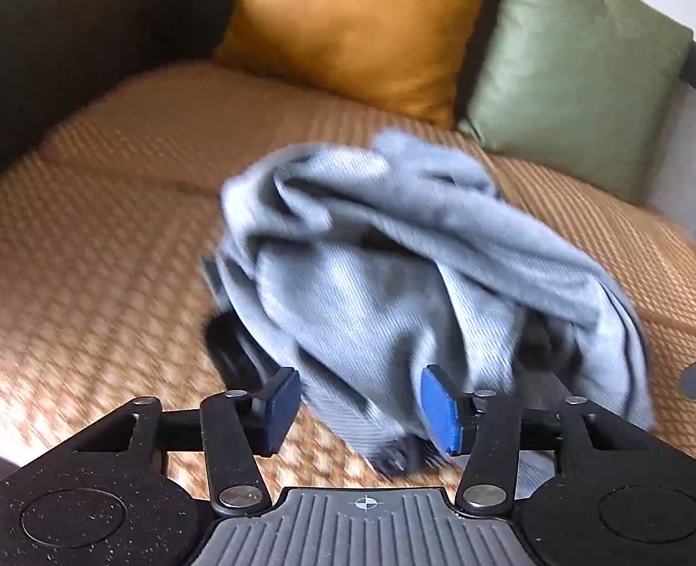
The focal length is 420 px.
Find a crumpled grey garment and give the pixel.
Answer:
(401, 260)

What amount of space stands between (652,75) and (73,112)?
930mm

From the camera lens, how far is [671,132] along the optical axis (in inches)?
25.35

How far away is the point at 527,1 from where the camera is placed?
0.51 meters

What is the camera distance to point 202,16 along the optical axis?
2.121 ft

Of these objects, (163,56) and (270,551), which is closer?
(270,551)

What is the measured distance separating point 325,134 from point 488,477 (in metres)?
0.50

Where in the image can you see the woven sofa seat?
(95, 232)

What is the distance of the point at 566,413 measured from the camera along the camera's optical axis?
8.5 centimetres

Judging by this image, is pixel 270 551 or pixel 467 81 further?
pixel 467 81

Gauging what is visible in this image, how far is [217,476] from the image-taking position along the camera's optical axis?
0.219ft

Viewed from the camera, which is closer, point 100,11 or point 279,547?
point 279,547

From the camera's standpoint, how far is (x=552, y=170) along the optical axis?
25.24 inches

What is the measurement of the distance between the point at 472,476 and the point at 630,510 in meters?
0.03

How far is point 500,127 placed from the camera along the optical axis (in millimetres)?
623

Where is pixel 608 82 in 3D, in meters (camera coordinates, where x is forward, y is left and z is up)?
(0.536, -0.440, 0.340)

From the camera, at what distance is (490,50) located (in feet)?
1.94

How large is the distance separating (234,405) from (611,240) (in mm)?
595

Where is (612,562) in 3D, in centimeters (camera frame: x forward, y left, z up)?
(3.9, -3.7, -3.9)
